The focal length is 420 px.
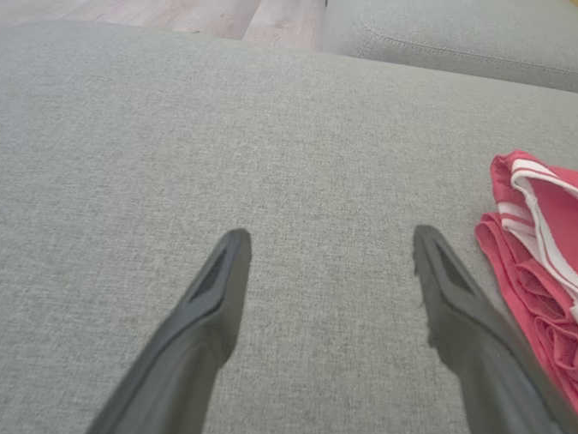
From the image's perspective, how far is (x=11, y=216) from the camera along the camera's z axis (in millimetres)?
217

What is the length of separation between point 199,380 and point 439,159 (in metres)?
0.244

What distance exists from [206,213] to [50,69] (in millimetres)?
213

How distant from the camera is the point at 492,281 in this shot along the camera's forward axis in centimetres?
20.4

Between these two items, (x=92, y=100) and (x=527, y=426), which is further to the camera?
(x=92, y=100)

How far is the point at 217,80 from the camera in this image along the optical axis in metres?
0.338

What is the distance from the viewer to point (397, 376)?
173 millimetres

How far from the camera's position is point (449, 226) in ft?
0.756

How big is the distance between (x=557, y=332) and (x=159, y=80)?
309mm

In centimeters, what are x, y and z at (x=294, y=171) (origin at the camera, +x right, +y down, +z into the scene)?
(0.4, -2.7, 25.4)

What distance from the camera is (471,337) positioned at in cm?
7.3

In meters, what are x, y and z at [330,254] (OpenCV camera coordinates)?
(0.021, 0.019, 0.212)

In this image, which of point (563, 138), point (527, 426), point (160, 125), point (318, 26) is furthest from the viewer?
point (318, 26)

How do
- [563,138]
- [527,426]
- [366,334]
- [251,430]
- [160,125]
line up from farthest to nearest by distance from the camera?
[563,138] → [160,125] → [366,334] → [251,430] → [527,426]

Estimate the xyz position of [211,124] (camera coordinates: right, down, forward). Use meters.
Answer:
(-0.052, -0.062, 0.286)

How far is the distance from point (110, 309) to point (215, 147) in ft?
0.392

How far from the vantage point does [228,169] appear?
0.828 ft

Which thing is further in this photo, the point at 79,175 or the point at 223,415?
the point at 79,175

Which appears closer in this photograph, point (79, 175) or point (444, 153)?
point (79, 175)

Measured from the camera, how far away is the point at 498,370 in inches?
2.60

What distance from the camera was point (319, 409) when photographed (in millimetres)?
164

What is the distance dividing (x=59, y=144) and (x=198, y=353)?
231 mm

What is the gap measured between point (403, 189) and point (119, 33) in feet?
1.049
